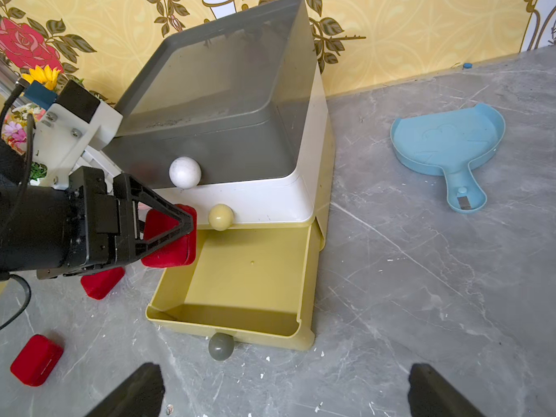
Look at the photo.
Left of the end effector or right of it, where's the dark grey tier at (231, 99)? Use a full sentence.

To center on the dark grey tier at (231, 99), the arm must translate left.

Left of the end effector or right of it, where's the white tier at (261, 198)? Use a full sentence.

To center on the white tier at (261, 198), the arm must translate left.

In this picture, how far from the camera is the white tier at (261, 198)? Use a full sentence.

In camera coordinates, the white tier at (261, 198) has a depth of 296 mm.

Need depth of the dark grey tier at (231, 99) from the camera. Use a full sentence.

The dark grey tier at (231, 99) lies at roughly 248 mm from the camera.

